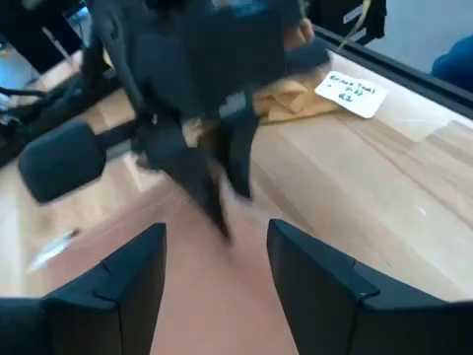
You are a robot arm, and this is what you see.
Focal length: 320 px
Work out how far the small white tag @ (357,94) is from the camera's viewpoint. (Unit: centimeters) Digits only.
26

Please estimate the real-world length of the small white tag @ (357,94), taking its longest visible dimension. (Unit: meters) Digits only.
0.05

